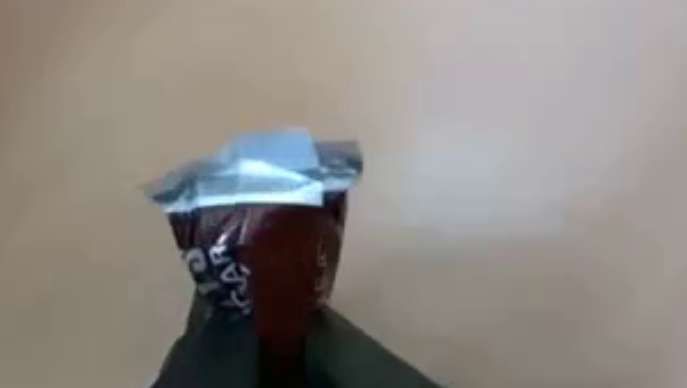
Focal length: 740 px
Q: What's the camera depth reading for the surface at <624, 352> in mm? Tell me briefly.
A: Roughly 141 mm from the viewpoint.
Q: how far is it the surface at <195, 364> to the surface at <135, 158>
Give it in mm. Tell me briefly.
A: Approximately 55 mm.
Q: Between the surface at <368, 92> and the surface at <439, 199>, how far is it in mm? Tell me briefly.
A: The distance is about 22 mm.
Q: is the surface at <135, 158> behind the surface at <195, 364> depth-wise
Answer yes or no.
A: yes
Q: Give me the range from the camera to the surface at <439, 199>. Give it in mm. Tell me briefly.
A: Somewhere near 134 mm.
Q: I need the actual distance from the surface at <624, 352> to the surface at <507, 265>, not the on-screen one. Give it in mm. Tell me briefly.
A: I'd say 26 mm.
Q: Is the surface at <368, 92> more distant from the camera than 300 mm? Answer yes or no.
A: no
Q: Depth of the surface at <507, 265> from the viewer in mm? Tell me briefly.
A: Depth: 137 mm.
